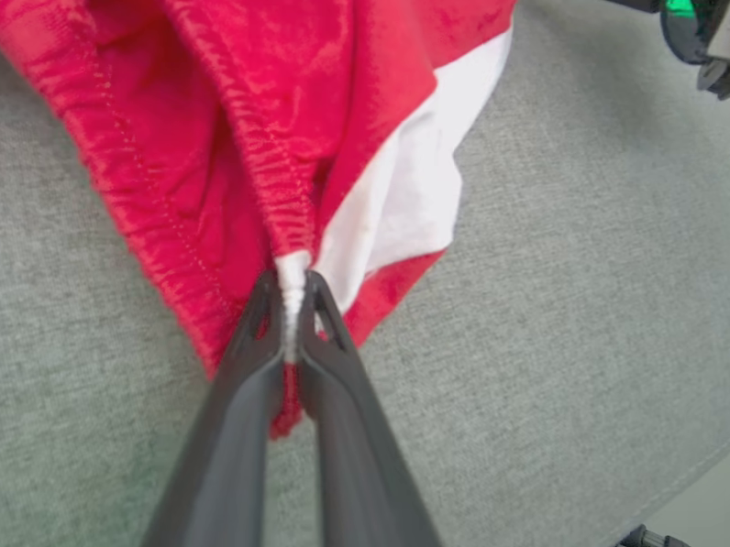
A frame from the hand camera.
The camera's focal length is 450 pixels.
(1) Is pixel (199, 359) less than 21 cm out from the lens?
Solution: Yes
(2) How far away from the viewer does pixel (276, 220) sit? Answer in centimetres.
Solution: 9.4 cm
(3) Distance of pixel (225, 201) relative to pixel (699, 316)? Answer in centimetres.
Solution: 18.9 cm
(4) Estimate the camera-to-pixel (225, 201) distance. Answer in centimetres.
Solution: 10.2 cm
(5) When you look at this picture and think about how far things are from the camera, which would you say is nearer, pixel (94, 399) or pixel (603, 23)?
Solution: Pixel (94, 399)
